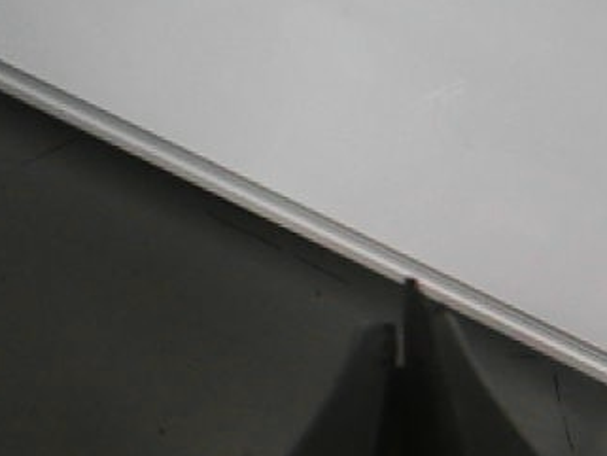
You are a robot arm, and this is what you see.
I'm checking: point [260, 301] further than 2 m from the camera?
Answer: no
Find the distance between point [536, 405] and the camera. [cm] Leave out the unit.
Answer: 104.9
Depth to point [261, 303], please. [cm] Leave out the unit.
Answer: 107.6
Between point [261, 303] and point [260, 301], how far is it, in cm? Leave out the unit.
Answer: 0.3
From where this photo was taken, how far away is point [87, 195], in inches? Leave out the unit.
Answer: 43.6
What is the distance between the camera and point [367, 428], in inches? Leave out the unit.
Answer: 3.5
